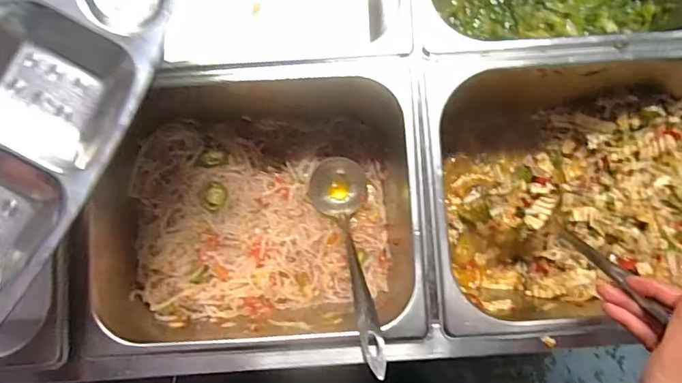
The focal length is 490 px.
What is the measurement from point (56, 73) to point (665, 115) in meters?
0.60

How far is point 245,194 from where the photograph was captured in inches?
22.86

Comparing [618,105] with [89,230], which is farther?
[618,105]

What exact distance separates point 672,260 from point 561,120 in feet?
0.63

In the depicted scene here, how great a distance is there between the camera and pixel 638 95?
55.3cm

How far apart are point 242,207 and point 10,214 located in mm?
246

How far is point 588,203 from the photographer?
1.882 feet

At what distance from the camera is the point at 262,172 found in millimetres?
595

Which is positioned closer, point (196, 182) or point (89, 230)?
point (89, 230)

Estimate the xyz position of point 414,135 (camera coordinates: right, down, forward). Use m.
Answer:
(0.070, -0.053, 0.469)

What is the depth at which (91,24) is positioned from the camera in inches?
13.93

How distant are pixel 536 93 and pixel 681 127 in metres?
0.16

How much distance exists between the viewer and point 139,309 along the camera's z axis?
0.51 metres

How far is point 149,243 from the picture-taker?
0.54m

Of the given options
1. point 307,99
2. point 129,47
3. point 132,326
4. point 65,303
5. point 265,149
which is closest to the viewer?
point 129,47

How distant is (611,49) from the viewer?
1.558 feet

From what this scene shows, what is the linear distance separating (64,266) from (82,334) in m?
0.07

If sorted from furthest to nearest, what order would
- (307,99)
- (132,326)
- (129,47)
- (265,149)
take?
(265,149), (307,99), (132,326), (129,47)

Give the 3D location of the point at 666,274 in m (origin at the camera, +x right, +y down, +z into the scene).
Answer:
(0.325, 0.083, 0.491)

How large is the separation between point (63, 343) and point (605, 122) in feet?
1.98

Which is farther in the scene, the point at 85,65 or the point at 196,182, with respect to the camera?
the point at 196,182

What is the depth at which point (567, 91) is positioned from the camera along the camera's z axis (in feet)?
1.82

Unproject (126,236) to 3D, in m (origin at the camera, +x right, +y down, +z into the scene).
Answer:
(-0.228, 0.048, 0.523)
